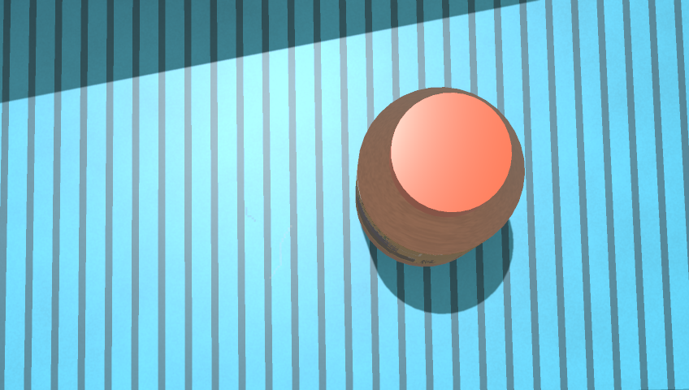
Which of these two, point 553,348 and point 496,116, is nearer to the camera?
point 496,116

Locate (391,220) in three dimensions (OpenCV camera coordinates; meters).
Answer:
(0.013, 0.007, 0.309)

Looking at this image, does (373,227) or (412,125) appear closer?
(412,125)

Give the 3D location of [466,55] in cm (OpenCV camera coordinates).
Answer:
(4.1, -4.7, 38.9)

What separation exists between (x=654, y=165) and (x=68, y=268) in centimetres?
19.8

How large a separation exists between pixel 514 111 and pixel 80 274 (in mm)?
154

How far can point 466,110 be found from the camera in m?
0.29

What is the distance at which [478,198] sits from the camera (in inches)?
11.21

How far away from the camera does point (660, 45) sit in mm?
390

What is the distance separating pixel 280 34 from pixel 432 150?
0.12 meters

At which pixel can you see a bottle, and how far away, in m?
[437, 175], 0.285 m

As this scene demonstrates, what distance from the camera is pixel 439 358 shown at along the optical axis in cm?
37.7

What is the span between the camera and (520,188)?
1.029 feet

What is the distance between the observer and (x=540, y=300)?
0.38 metres

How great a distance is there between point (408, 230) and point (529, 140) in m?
0.09

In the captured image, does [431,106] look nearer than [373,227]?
Yes

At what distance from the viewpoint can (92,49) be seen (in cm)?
39.0

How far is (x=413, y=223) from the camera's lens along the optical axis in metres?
0.30
